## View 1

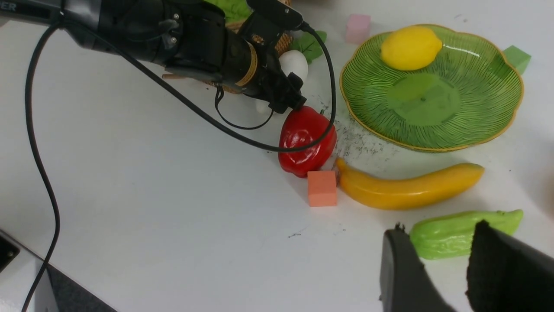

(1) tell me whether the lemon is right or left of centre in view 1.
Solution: right
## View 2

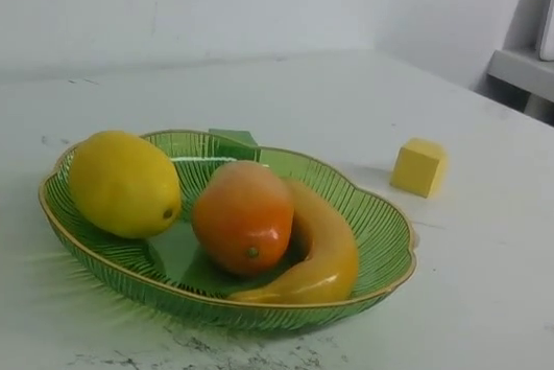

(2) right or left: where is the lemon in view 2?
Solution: left
